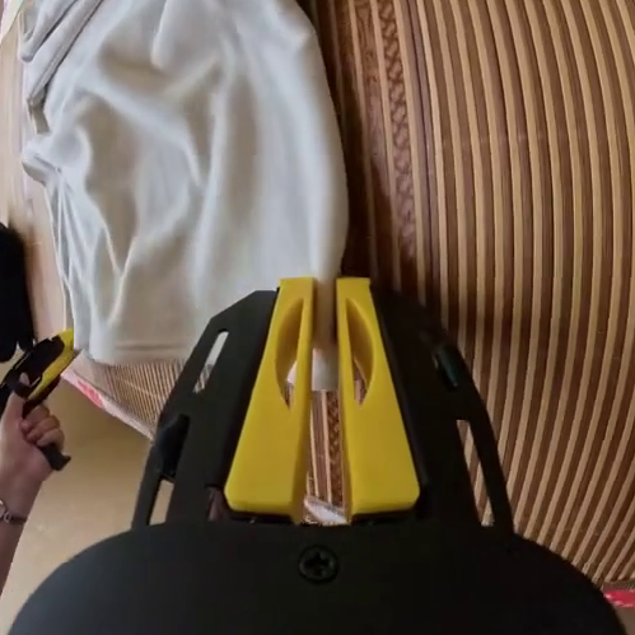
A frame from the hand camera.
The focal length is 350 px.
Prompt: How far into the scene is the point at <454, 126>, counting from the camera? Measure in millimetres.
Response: 101mm.

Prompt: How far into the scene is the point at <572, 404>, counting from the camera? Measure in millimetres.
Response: 107mm.

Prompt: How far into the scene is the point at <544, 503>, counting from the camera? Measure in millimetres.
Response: 125mm.

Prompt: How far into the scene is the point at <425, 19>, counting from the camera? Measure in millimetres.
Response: 92mm.

